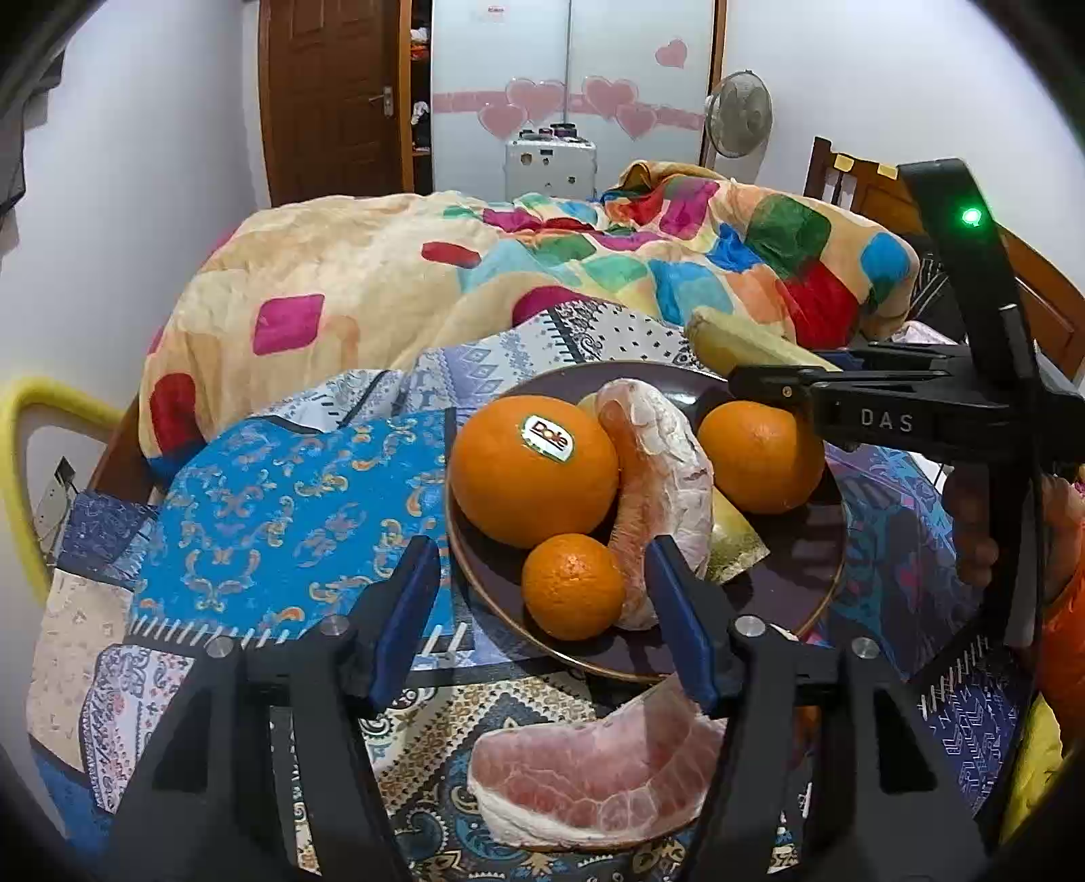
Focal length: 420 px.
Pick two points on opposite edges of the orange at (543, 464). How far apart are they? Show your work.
True size ~ 6.2 cm
Edges: (452, 489), (613, 446)
Size in pixels = sqrt((613 - 452)**2 + (489 - 446)**2) = 167 px
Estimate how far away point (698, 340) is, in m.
0.210
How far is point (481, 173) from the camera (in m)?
1.620
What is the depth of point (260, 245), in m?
0.461
